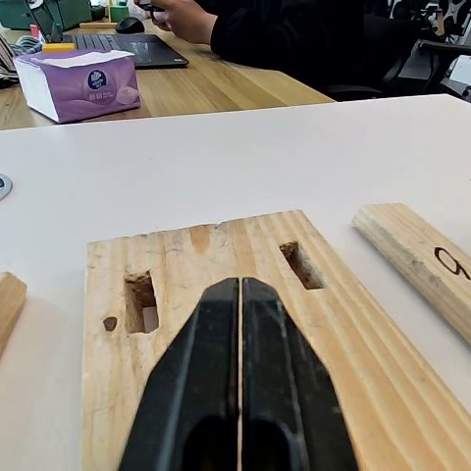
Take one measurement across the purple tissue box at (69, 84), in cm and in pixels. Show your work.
Physical span ~ 15.1 cm
Edge pixels: (23, 92), (135, 73)
Apparent span = sqrt((135 - 23)**2 + (92 - 73)**2) = 114 px
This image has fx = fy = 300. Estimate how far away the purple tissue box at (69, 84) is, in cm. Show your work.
Distance = focal length * physical span / apparent span = 300 * 15.1 / 114 = 39.7 cm
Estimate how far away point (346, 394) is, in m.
0.116
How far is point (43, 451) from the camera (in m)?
0.120
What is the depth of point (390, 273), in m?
0.203
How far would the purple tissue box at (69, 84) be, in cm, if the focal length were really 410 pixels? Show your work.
Distance = focal length * physical span / apparent span = 410 * 15.1 / 114 = 54.3 cm
